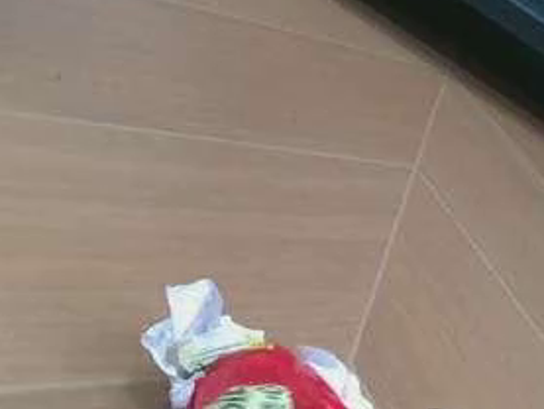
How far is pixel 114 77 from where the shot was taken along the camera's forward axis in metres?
0.396

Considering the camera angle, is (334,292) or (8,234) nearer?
(8,234)

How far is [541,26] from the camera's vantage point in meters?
0.583

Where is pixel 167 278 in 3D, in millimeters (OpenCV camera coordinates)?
(-41, 29, 302)

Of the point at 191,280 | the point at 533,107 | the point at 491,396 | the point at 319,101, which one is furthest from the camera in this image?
the point at 533,107

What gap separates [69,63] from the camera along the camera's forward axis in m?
0.385

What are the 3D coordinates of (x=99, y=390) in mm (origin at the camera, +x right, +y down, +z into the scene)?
(-56, 61, 247)

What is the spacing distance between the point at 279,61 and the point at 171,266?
0.766ft

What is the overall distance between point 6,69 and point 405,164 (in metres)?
0.242

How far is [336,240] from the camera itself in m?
0.379

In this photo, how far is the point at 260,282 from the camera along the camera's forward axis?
0.327 metres

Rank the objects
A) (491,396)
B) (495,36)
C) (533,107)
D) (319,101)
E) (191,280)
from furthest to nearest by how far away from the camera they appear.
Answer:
(495,36)
(533,107)
(319,101)
(491,396)
(191,280)

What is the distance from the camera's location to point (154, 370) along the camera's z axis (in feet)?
0.866

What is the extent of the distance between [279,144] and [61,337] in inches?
7.88

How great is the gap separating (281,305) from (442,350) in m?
0.085

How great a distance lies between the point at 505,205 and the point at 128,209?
28.2cm

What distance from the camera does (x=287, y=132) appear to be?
0.439m

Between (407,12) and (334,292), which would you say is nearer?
(334,292)

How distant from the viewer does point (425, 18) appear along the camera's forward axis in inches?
28.59

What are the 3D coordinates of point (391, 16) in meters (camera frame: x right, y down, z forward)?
(0.105, -0.163, 0.684)

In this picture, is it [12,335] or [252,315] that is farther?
[252,315]

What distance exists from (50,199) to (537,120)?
0.485 meters

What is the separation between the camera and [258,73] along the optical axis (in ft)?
1.567
